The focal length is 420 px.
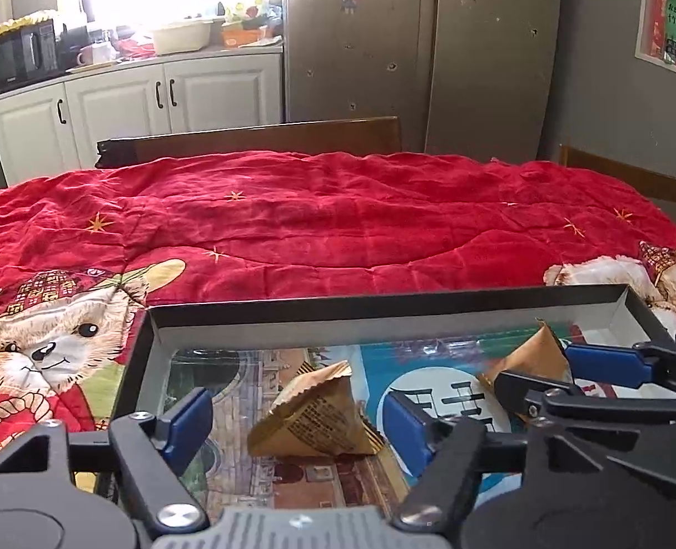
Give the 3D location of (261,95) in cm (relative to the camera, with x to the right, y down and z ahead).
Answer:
(-28.4, -70.0, 148.3)

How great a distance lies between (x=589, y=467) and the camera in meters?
0.073

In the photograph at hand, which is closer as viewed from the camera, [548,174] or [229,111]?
[548,174]

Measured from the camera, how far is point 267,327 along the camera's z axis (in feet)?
0.721

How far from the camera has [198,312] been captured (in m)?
0.210

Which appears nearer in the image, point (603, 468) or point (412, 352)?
point (603, 468)

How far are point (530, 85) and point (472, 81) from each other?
0.232 metres

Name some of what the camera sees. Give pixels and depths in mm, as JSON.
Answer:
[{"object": "red teddy-bear quilt", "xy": [279, 221], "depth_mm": 350}, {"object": "shallow black-rimmed box", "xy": [384, 305], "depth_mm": 226}]

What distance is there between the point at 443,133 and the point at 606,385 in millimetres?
1223

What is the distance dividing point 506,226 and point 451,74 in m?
1.023

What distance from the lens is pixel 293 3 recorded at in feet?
3.312

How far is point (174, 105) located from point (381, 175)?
4.421ft

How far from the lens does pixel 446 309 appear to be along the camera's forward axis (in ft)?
0.764

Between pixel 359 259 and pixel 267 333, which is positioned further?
pixel 359 259

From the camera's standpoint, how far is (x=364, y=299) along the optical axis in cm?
22.2

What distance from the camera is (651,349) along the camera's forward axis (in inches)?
5.81

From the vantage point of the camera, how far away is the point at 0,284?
26.2 cm

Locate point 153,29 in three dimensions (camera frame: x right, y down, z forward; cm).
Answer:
(-71.3, -100.6, 133.4)
